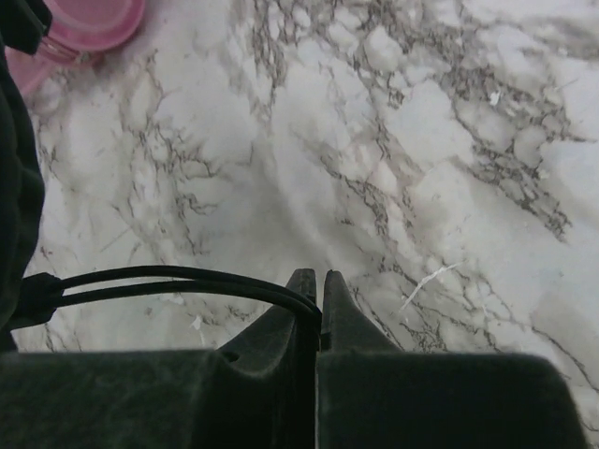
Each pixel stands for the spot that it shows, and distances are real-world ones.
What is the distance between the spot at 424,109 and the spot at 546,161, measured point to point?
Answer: 76 mm.
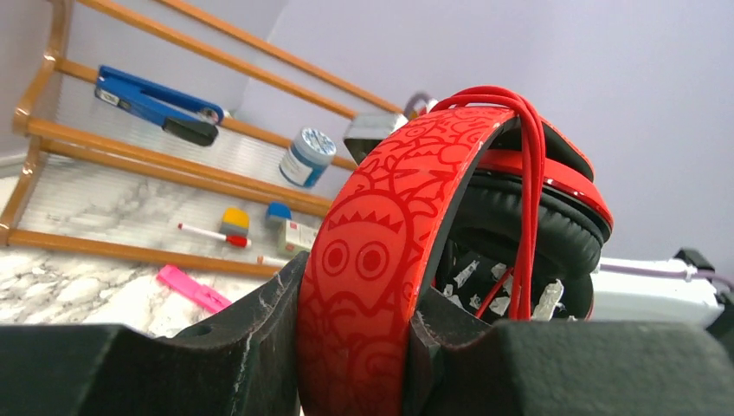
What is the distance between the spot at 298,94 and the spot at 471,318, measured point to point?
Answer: 446 mm.
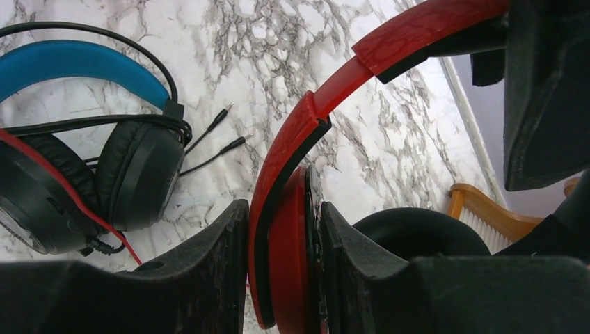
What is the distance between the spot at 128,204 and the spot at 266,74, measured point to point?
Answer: 256 mm.
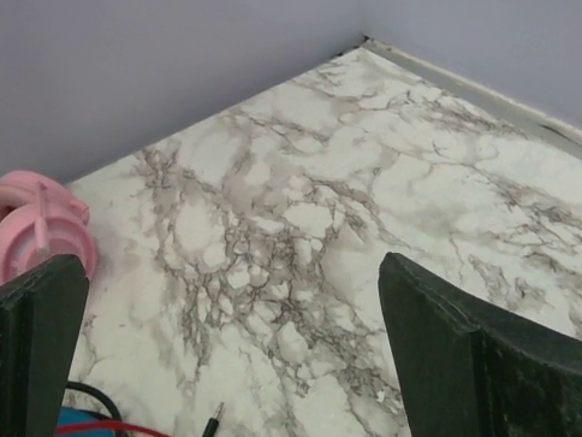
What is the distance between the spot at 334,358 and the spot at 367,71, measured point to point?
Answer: 446 mm.
